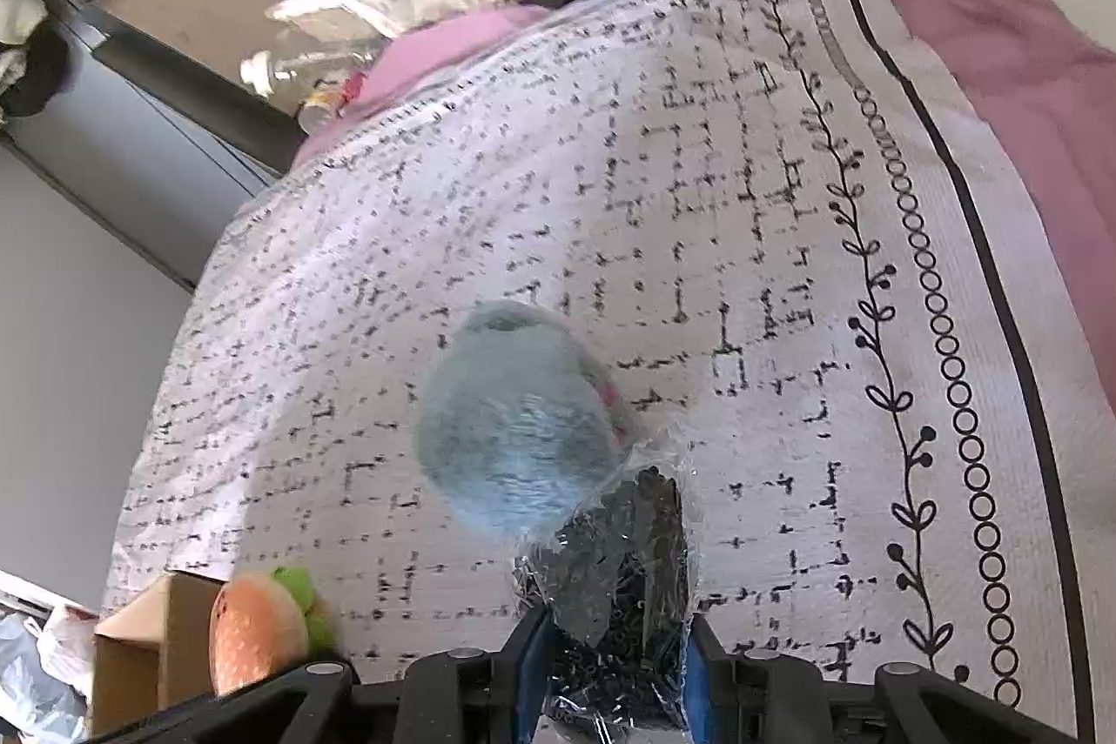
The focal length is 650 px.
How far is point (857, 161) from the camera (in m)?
0.285
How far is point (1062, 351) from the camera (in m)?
0.209
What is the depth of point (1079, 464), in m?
0.192
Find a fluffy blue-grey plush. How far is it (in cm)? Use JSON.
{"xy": [527, 426], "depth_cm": 20.9}
